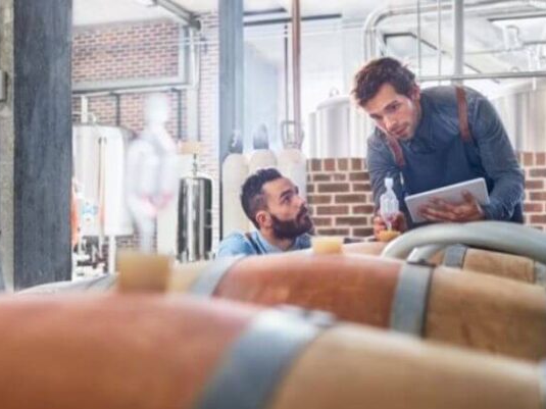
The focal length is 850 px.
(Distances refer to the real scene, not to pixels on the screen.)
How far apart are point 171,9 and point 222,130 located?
6.23 meters

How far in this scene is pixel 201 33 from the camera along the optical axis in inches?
487

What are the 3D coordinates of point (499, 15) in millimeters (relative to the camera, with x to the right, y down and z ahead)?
(2644, -2206, 10018)

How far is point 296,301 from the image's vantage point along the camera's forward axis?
4.61ft

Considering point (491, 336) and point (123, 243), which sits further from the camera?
point (123, 243)

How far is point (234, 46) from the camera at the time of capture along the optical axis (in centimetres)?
632

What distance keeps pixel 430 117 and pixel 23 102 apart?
5.65ft

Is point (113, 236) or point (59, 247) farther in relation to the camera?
point (113, 236)

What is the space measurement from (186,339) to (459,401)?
0.82 ft

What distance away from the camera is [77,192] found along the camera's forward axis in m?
10.4

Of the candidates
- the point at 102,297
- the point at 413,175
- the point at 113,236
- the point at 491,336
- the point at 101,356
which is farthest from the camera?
the point at 113,236

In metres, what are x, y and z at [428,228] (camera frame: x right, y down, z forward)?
(0.31, 0.05, 1.69)

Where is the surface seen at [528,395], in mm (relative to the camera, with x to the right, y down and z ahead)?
(224, 168, 755)

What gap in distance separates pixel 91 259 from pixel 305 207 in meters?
7.00

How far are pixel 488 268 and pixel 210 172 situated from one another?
975 cm

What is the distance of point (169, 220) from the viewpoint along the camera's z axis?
456 inches

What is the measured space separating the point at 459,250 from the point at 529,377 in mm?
1497

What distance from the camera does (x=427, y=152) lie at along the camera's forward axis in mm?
3252

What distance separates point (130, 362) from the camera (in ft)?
2.50

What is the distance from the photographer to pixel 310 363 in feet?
2.47

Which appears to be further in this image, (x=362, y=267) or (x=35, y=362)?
(x=362, y=267)

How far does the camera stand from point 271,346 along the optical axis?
76cm

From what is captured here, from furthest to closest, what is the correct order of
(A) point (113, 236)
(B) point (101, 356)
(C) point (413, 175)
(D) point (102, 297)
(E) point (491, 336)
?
(A) point (113, 236)
(C) point (413, 175)
(E) point (491, 336)
(D) point (102, 297)
(B) point (101, 356)
